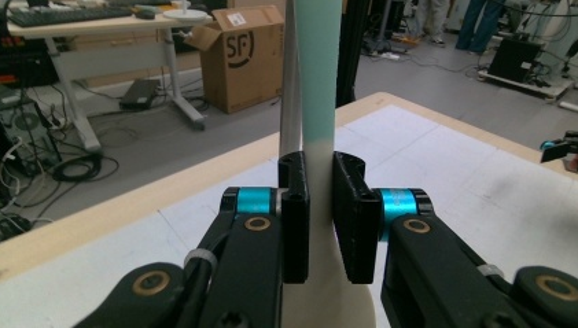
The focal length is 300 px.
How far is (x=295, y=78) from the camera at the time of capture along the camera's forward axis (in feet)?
0.760

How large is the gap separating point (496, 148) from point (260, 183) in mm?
498

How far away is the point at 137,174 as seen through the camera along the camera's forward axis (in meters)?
1.450

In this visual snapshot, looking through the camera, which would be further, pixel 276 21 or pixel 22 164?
pixel 276 21

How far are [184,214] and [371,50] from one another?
3499 millimetres

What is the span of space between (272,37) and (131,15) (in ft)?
2.922

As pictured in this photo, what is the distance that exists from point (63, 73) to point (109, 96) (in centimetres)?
54.7

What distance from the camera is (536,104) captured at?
2523 millimetres

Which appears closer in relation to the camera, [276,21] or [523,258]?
[523,258]

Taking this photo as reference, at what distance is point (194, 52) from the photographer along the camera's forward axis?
265.6 cm

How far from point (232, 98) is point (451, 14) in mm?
4054

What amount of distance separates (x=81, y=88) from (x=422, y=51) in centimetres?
363.7

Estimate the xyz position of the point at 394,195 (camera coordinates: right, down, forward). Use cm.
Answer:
(2.9, 0.9, 8.1)

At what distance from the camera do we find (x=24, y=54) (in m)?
1.981

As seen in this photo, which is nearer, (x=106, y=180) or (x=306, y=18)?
(x=306, y=18)

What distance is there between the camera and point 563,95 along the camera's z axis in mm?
2716

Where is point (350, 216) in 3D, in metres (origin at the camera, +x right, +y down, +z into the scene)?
(0.017, 0.014, 0.080)

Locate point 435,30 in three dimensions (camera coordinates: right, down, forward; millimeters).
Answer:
(1998, -1812, 4011)

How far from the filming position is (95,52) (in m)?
1.640

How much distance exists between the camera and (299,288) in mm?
93

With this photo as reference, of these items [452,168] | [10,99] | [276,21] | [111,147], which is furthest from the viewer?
[276,21]

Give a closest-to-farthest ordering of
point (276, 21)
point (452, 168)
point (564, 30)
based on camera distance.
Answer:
1. point (452, 168)
2. point (276, 21)
3. point (564, 30)

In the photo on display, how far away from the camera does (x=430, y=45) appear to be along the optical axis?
398.1 centimetres
